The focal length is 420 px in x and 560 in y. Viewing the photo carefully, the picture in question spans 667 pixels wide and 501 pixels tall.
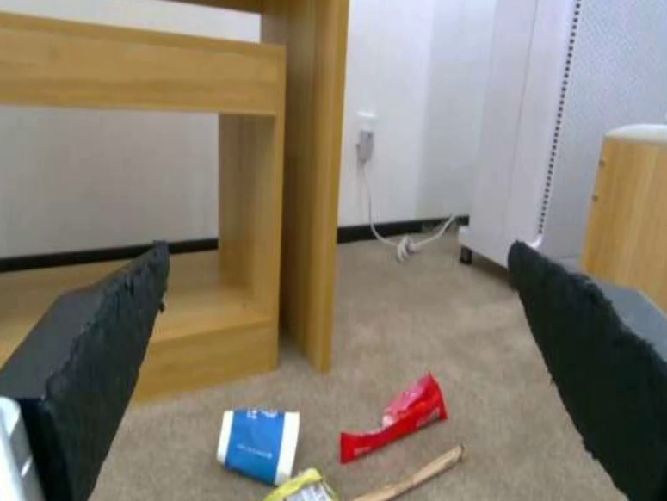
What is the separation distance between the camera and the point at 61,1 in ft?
3.56

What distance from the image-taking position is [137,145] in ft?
4.03

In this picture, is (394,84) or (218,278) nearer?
(218,278)

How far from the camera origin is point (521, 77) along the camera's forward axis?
129.5cm

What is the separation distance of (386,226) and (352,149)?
1.033 ft

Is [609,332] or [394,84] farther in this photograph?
[394,84]

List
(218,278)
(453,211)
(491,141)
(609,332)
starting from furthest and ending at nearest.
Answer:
(453,211) → (491,141) → (218,278) → (609,332)

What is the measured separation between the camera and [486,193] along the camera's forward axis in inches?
56.73

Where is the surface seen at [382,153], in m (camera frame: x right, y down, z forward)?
(0.193, -0.289, 1.680)

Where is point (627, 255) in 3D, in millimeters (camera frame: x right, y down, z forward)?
(668, 9, 982)

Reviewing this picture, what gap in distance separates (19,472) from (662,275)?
1155 mm

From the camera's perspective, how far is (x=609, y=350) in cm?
9.1

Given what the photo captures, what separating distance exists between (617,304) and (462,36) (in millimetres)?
1828

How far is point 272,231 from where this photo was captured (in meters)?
0.83

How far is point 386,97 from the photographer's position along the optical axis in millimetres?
1631

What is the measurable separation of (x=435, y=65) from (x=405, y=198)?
414 millimetres

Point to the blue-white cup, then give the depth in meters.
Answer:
(257, 445), 0.633 meters

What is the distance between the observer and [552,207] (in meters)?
1.32
